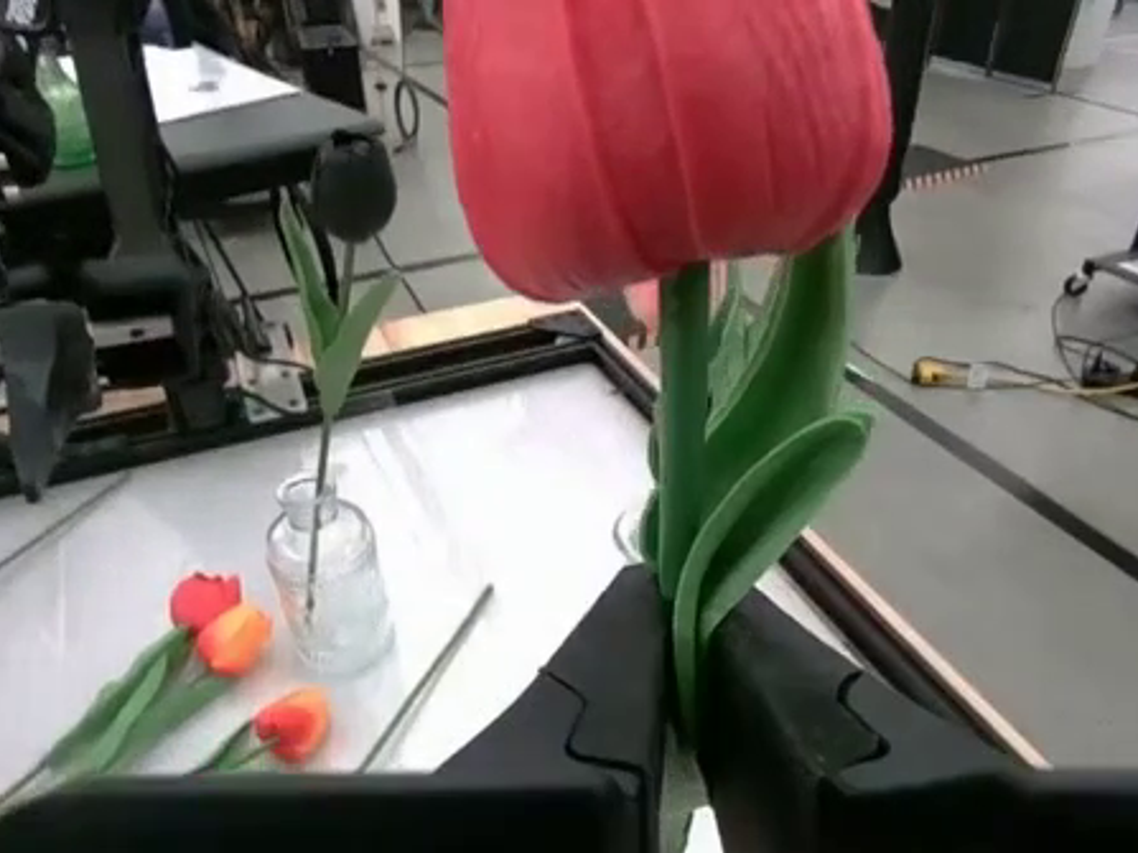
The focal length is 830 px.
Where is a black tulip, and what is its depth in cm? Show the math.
Location: (357, 192)
Endpoints: (355, 136), (355, 243)
Size in the image = 243 - 136 = 107 px
True size ≈ 4.3 cm
Distance = focal length · true size / size in the image = 830 · 4.3 / 107 = 33.4 cm
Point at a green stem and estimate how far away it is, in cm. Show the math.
Location: (683, 291)
Endpoints: (682, 564), (685, 268)
Size in the image = √((685 - 682)² + (564 - 268)²) = 296 px
True size ≈ 3.3 cm
Distance = focal length · true size / size in the image = 830 · 3.3 / 296 = 9.3 cm
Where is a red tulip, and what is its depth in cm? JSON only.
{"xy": [673, 123], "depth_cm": 7.7}
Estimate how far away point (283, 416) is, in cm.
74.6
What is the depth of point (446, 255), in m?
3.260
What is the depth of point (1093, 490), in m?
2.088
